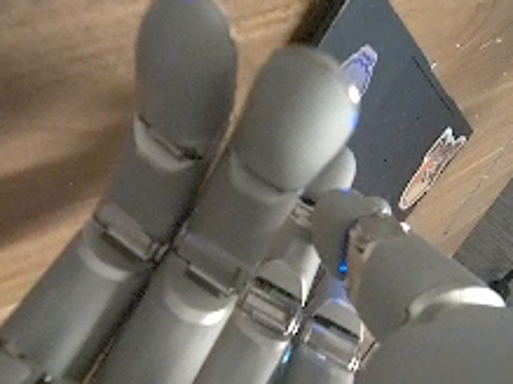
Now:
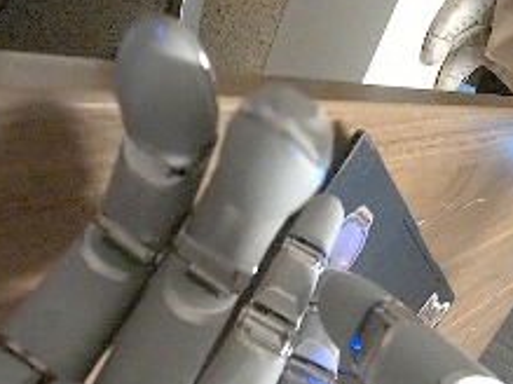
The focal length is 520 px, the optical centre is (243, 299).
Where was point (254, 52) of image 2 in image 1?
out of view
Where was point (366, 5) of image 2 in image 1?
out of view
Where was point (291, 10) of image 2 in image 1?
out of view
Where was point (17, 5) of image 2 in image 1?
out of view
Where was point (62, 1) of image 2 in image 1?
out of view
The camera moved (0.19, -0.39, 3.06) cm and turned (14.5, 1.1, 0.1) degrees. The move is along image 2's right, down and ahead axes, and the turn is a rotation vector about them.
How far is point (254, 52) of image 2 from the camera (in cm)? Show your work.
Match in image 1: out of view, so can't triangulate
Depth by eye ~ 114.7 cm
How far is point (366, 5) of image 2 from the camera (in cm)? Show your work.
Match in image 1: out of view, so can't triangulate
Depth by eye ~ 104.4 cm
